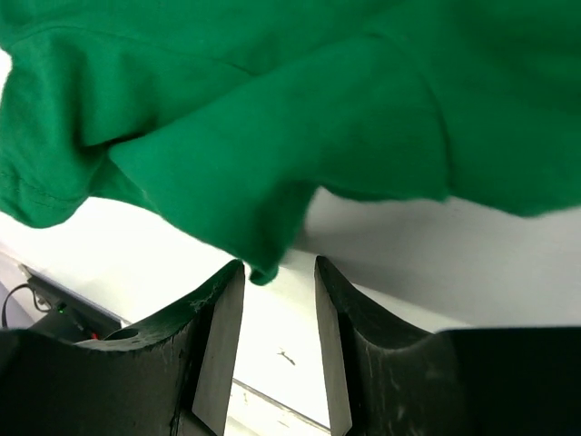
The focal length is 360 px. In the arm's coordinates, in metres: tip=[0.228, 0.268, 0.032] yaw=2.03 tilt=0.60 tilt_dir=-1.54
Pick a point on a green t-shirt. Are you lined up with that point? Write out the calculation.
Green t-shirt: at (206, 113)
Where the gripper would land if lowered vertically: (280, 266)
Gap right in the picture: about -0.025 m
Gap up in the picture: about 0.062 m
Picture right, in the arm's axes = (cos(yaw), sin(yaw)) = (cos(2.03), sin(2.03)) = (-0.443, 0.896)
Picture up, in the arm's axes = (-sin(yaw), cos(yaw)) = (-0.896, -0.443)
Move = gap right * picture right + gap up * picture up = -0.025 * (-0.443, 0.896) + 0.062 * (-0.896, -0.443) = (-0.044, -0.050) m
New position = tip + move = (0.228, 0.268) + (-0.044, -0.050) = (0.184, 0.218) m
Distance to move = sqrt((-0.044)^2 + (-0.050)^2) = 0.067 m
Lined up (within 0.02 m)? 0.067 >= 0.02, so no
